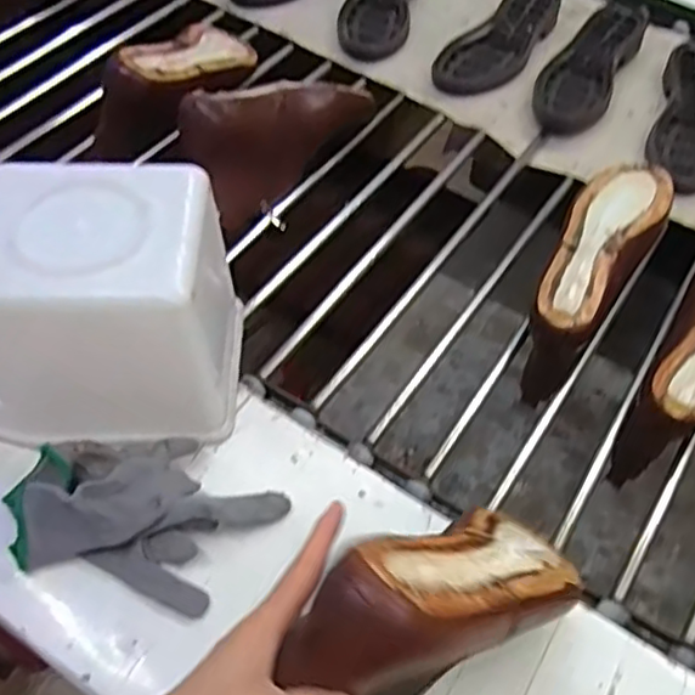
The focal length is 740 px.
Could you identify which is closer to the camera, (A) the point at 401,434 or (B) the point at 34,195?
(B) the point at 34,195

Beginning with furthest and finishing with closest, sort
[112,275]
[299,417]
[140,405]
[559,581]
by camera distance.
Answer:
1. [299,417]
2. [140,405]
3. [112,275]
4. [559,581]

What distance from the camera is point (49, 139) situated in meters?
0.89

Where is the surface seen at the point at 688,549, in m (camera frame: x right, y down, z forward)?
(0.355, 0.211, 0.732)

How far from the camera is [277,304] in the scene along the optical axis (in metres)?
0.73

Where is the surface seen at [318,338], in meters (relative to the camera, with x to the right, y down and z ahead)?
(-0.026, -0.008, 0.710)

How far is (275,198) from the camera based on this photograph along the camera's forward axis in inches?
31.02

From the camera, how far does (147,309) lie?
466 mm

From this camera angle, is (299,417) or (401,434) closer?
(299,417)

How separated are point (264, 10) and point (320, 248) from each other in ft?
1.49

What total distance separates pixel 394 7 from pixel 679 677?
0.90m

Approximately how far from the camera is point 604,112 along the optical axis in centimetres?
90.1

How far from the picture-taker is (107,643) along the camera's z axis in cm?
49.2

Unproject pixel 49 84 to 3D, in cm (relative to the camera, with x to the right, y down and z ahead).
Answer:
(-36.6, -32.4, 96.6)

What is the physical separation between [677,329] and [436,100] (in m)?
0.43

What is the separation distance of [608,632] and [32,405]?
0.44 m

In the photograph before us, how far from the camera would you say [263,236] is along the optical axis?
2.586 feet

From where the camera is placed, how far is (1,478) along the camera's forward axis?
1.839 feet

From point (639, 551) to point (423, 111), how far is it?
58.4 cm

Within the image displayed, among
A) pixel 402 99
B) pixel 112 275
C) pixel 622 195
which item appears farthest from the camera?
pixel 402 99

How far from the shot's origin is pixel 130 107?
783mm

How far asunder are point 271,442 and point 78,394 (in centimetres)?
14.4

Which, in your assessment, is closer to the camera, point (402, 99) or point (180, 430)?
point (180, 430)
